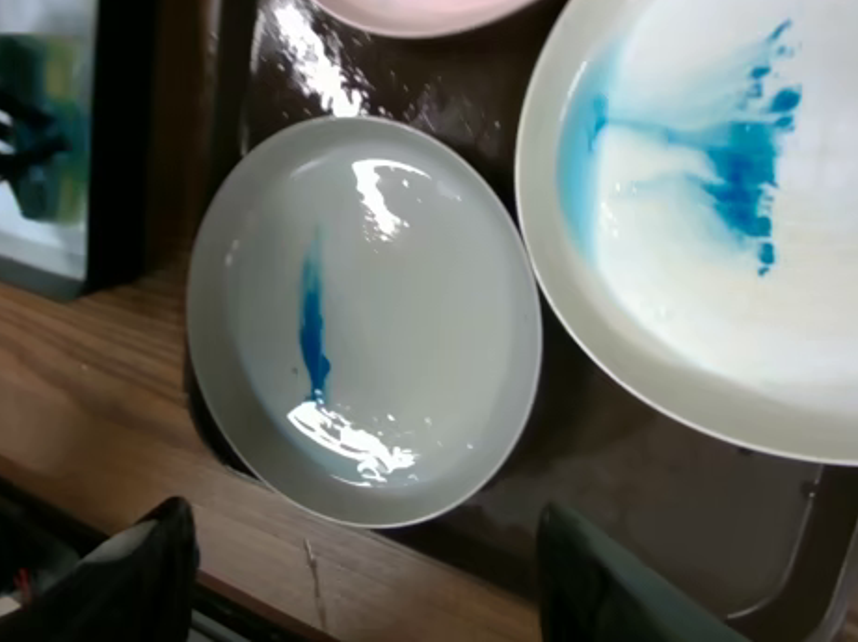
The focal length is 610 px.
> Does the end effector need a leftward or rightward shift to align with the dark blue blob at pixel x=309, y=276?
left
> Sideways adjustment for the small tray at pixel x=749, y=523 in inches?
right: 5.4
> Question for the scene: gripper goes 4 in ahead in its facing direction — is the dark blue blob at pixel x=309, y=276 still beyond it?
Yes
> Is the arm lined up on the smeared plate at pixel x=363, y=313, give or take 1 in?
No
> Need depth of the smeared plate at pixel x=363, y=313 from the camera. (in inches)
11.2
> If the gripper moves 6.2 in in the direction it points, is it still short of the small tray at pixel x=749, y=523, or not?
No
